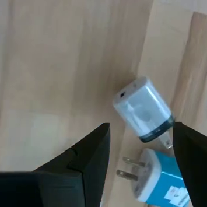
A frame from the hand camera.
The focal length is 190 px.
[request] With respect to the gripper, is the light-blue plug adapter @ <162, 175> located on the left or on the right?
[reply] Right.
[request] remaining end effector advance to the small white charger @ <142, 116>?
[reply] Looks like 16 mm.
